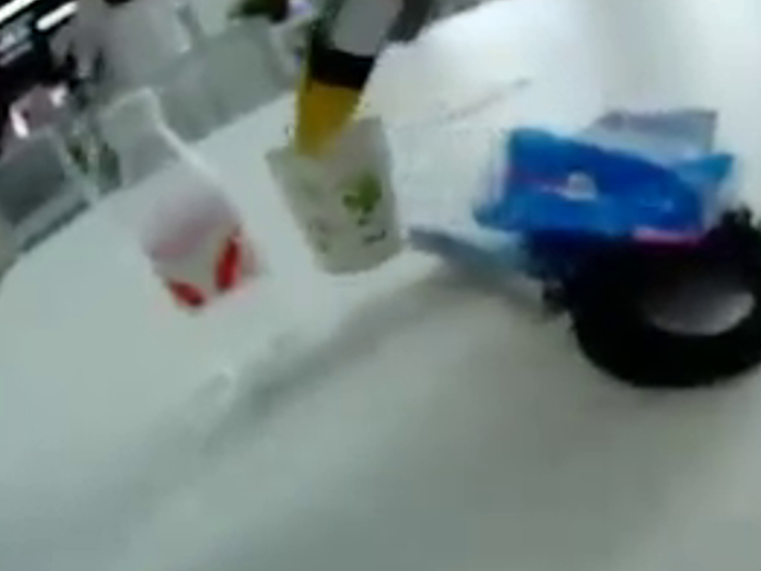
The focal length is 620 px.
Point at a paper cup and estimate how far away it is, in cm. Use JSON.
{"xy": [339, 190], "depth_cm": 29.7}
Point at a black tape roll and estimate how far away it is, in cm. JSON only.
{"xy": [610, 292], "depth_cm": 29.4}
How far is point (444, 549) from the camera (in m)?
0.23
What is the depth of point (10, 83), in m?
2.46
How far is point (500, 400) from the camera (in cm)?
28.1
